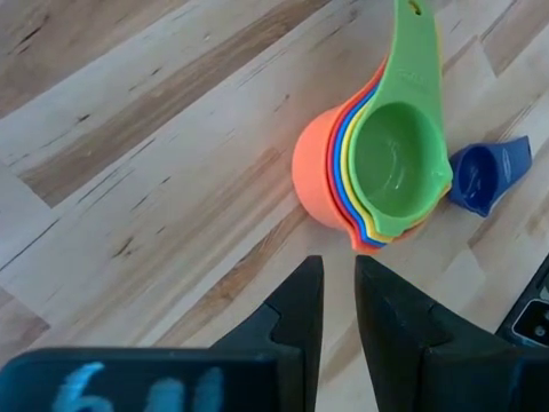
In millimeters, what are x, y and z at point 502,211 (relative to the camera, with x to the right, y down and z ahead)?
(211, 5, 322)

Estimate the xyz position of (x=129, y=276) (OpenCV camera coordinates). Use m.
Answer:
(-0.078, 0.038, 0.208)

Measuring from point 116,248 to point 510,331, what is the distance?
0.333 metres

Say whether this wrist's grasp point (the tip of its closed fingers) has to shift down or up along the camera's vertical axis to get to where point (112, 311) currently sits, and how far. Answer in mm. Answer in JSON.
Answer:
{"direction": "down", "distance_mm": 37}

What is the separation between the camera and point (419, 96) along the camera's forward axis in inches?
7.76

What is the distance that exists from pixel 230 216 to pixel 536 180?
30.7cm

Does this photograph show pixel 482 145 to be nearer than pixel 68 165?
No

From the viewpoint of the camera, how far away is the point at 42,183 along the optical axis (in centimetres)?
19.1

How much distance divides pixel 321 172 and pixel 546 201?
294 mm

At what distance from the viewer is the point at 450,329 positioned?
6.1 cm

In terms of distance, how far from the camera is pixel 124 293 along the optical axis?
20.7cm

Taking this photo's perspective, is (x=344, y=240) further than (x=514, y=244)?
No

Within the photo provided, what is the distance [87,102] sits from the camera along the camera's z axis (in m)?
0.197

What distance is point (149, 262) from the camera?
211 millimetres

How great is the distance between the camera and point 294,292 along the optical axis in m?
0.079

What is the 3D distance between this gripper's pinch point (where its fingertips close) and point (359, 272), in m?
0.013

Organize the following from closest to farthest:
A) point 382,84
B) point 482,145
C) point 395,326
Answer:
1. point 395,326
2. point 382,84
3. point 482,145

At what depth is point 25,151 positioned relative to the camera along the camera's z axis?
7.40 inches

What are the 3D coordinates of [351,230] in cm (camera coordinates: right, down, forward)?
(4.1, 1.3, 19.5)

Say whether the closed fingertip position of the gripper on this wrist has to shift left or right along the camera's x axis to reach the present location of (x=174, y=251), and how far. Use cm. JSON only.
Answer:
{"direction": "left", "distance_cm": 7.6}

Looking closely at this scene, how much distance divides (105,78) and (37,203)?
0.071m

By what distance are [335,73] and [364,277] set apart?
0.194 meters

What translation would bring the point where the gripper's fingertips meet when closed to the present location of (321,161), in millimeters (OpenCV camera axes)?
(4, -43, 83)

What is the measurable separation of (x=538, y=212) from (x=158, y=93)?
1.173ft

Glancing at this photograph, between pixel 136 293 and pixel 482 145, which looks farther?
pixel 482 145

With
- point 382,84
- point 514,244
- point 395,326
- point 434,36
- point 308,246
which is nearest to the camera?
point 395,326

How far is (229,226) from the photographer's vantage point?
0.745 feet
